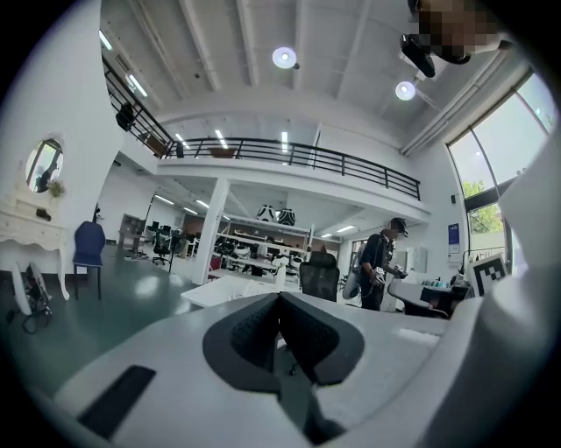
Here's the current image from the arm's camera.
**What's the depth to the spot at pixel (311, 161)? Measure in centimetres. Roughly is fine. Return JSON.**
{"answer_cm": 296}

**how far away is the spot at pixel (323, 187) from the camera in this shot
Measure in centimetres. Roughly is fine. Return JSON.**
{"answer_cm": 253}

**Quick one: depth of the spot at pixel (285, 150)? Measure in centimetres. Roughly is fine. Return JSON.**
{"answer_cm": 300}

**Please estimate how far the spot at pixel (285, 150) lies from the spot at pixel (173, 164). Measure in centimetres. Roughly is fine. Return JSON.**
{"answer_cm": 290}

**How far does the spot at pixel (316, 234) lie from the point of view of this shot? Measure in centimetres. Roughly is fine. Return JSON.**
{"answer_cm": 622}

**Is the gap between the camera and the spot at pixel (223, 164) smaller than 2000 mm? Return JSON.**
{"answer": false}

